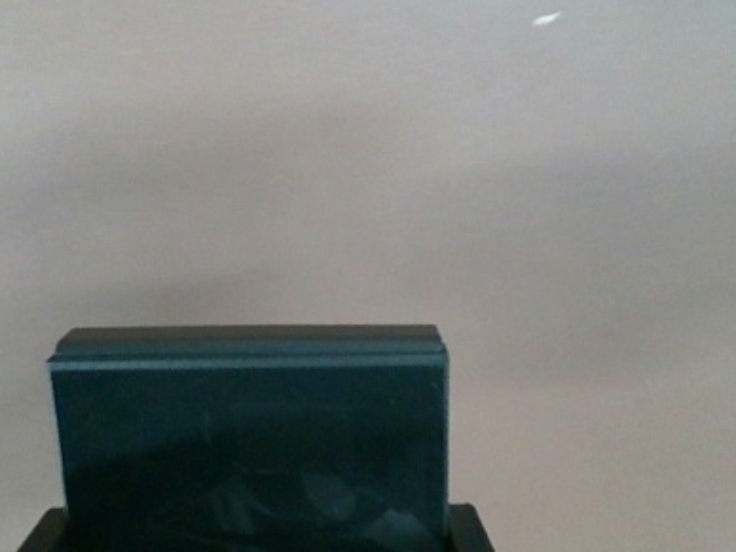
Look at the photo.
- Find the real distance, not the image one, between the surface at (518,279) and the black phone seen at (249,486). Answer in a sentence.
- The distance of the surface at (518,279) from the black phone seen at (249,486) is about 17.9 centimetres.
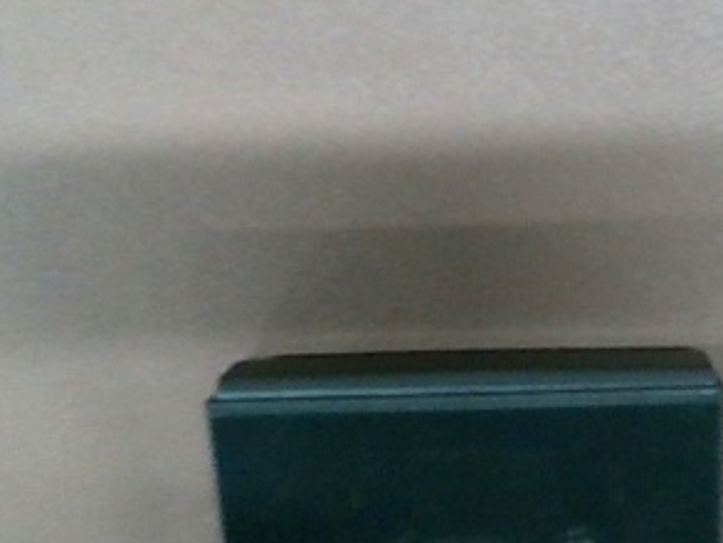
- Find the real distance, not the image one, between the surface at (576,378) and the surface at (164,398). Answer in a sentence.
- The distance of the surface at (576,378) from the surface at (164,398) is about 6.4 centimetres.
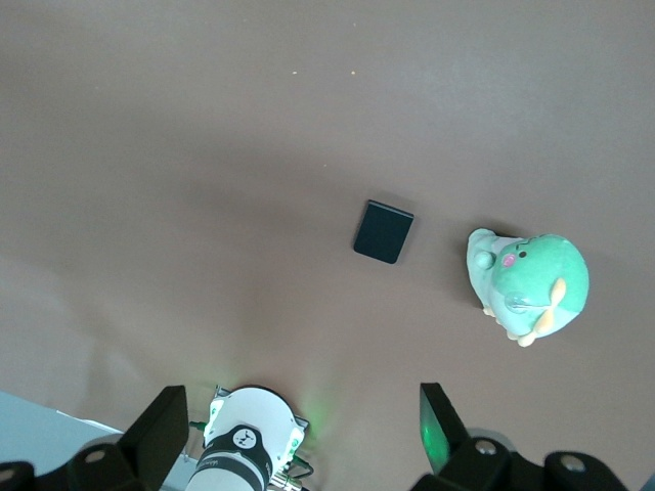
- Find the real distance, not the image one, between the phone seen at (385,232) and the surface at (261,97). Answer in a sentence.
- The distance of the phone seen at (385,232) from the surface at (261,97) is about 27.2 centimetres.
